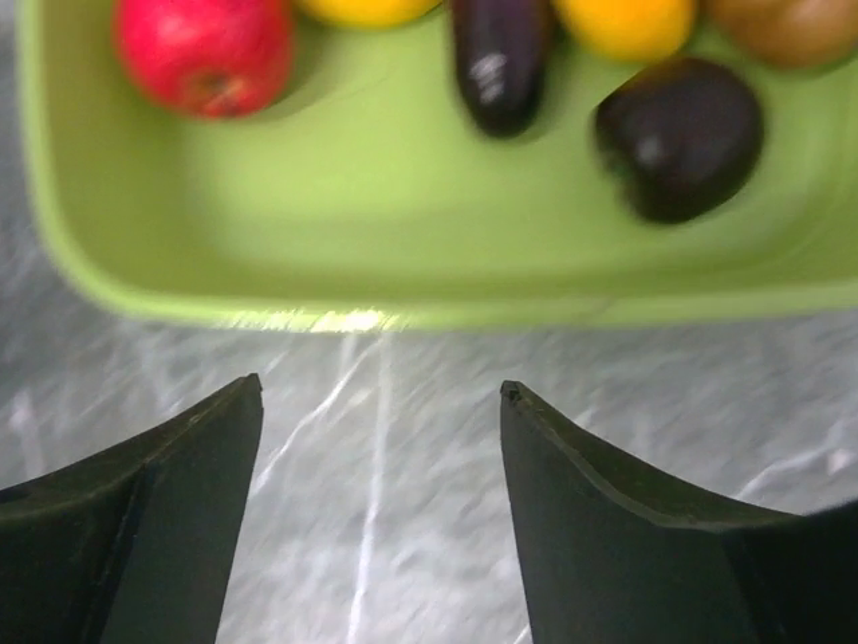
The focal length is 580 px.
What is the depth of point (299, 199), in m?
0.295
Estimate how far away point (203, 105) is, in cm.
26.8
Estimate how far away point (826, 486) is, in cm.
24.8
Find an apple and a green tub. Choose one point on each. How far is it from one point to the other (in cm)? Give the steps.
Apple: at (203, 47), depth ≈ 24.3 cm
Green tub: at (357, 255), depth ≈ 28.8 cm
Difference in the image plane ≈ 10.3 cm
Depth difference = 28.8 - 24.3 = 4.5 cm
Distance = √(difference in the image plane² + depth difference²) = √(10.3² + 4.5²) = 11.2 cm
